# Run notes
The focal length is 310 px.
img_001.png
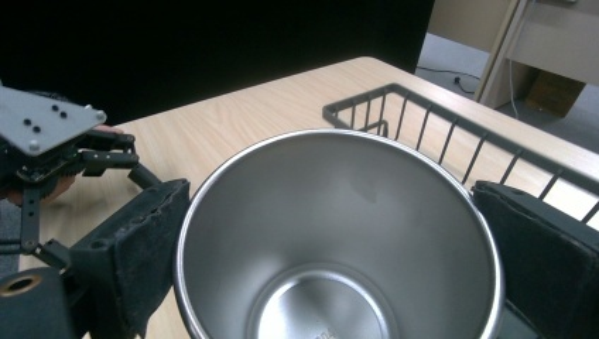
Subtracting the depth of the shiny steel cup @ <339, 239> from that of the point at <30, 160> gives 0.116m.
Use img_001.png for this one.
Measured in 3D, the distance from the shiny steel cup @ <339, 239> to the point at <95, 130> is 0.283m.
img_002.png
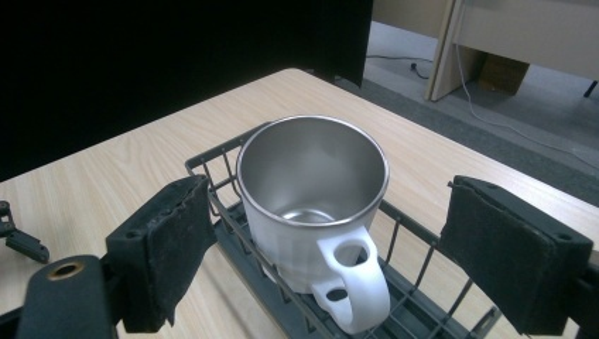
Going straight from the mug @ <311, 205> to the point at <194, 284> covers 0.137m.
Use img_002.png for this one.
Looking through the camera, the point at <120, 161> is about 0.433m away.
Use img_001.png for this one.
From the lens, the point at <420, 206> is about 0.092m away.
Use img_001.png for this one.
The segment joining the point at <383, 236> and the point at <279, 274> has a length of 0.039m.
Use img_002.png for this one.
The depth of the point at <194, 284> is 0.287m.
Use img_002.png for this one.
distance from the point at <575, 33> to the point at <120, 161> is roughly 1.551m
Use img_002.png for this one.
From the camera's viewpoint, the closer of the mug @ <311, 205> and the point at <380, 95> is the mug @ <311, 205>.
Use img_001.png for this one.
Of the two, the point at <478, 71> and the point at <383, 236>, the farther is the point at <478, 71>.
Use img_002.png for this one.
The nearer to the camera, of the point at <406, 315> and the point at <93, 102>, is the point at <406, 315>.
